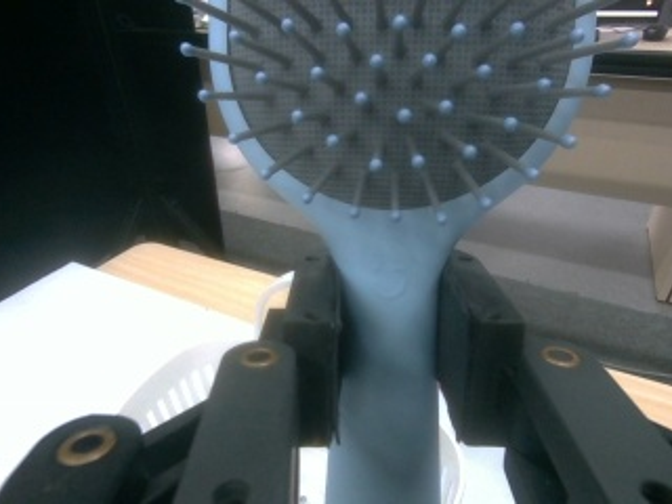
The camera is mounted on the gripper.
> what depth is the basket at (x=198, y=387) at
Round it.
26 centimeters
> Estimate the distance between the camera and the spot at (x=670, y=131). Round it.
124 centimeters
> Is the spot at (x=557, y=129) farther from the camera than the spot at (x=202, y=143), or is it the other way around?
The spot at (x=202, y=143)
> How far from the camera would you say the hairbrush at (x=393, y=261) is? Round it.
9 centimeters
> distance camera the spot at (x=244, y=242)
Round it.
201 centimeters
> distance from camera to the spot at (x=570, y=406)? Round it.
6 centimeters
